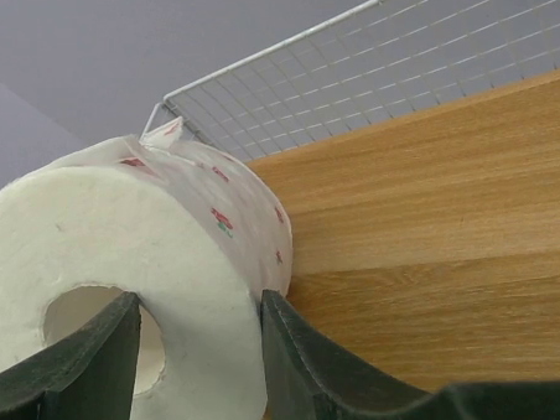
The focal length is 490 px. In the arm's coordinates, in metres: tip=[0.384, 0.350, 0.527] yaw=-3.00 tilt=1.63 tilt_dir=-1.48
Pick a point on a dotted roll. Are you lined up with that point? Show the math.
Dotted roll: at (67, 231)
Going straight down, the gripper lands at: (199, 303)
Error right in the picture ≈ -0.016 m
Error up in the picture ≈ 0.011 m
Picture right, in the arm's axes = (cos(yaw), sin(yaw)) = (cos(-3.00), sin(-3.00)) = (-0.990, -0.141)
Picture up, in the arm's axes = (-sin(yaw), cos(yaw)) = (0.141, -0.990)
Move = error right × picture right + error up × picture up = -0.016 × (-0.990, -0.141) + 0.011 × (0.141, -0.990) = (0.017, -0.009) m
New position = tip + move = (0.384, 0.350) + (0.017, -0.009) = (0.401, 0.341) m
Distance to move = √(0.017² + (-0.009)²) = 0.019 m
Lined up (within 0.02 m)? 0.019 < 0.02, so yes
